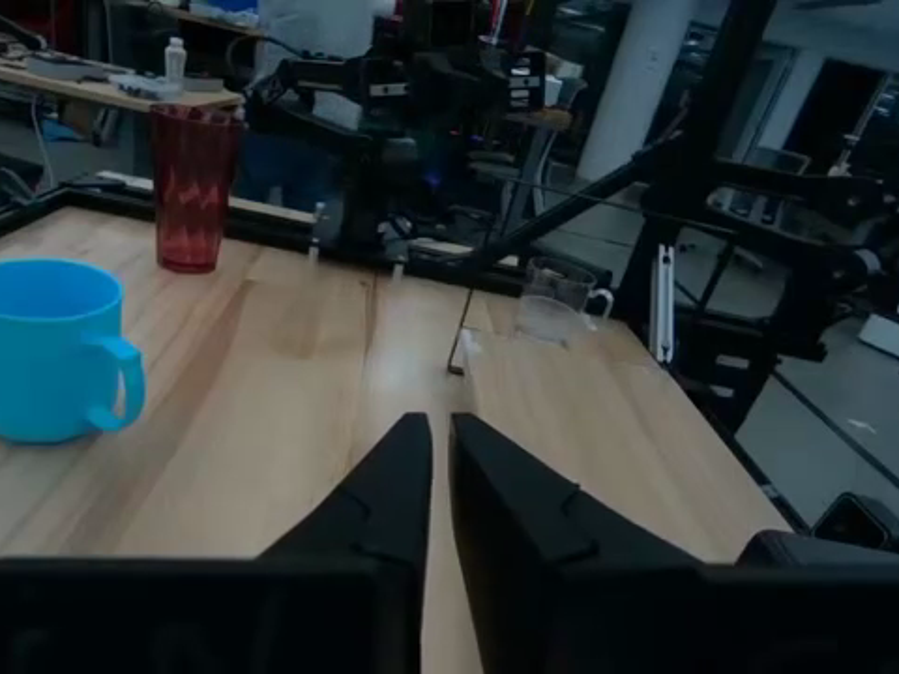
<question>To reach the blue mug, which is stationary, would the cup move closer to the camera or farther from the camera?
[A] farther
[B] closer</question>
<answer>[B] closer</answer>
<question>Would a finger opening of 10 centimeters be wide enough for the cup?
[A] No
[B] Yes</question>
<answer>[B] Yes</answer>
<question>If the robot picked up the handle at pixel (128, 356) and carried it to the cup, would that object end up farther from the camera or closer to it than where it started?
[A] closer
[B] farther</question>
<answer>[B] farther</answer>
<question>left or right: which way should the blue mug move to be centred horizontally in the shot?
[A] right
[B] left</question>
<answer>[A] right</answer>
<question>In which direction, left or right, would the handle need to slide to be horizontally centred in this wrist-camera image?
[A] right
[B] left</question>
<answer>[A] right</answer>
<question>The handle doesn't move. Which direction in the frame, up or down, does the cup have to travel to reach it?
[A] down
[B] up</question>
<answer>[A] down</answer>
